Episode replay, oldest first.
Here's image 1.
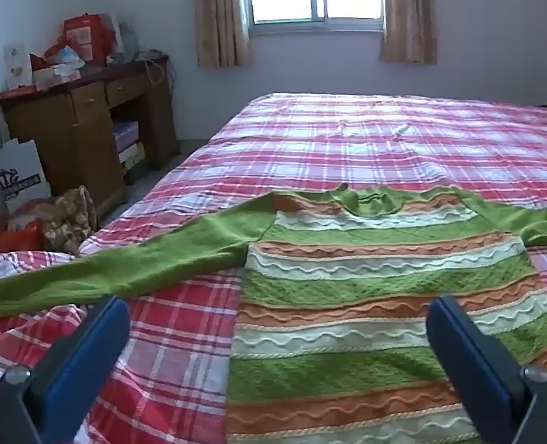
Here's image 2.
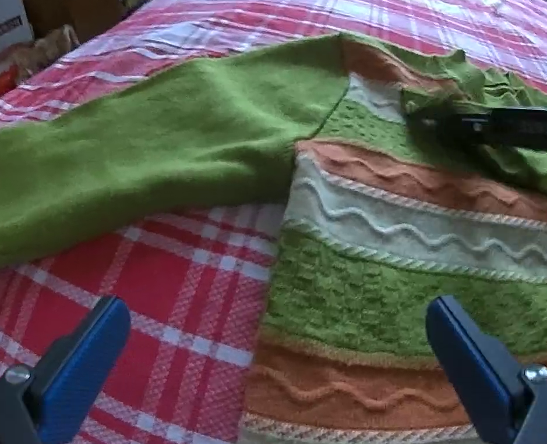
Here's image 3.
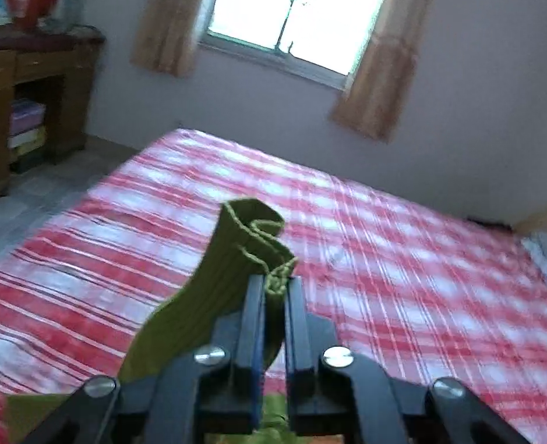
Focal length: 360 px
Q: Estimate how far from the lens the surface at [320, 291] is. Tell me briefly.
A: Roughly 61 cm.
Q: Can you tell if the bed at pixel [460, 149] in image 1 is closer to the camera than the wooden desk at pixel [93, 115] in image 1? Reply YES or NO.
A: YES
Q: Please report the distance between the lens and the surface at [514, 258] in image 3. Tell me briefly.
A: Roughly 109 cm from the viewpoint.
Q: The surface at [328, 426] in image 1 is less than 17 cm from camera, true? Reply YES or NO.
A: NO
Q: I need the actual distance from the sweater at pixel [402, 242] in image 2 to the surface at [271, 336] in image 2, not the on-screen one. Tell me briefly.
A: About 8 cm, straight-line.
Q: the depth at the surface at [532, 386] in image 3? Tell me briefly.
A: Looks like 49 cm.
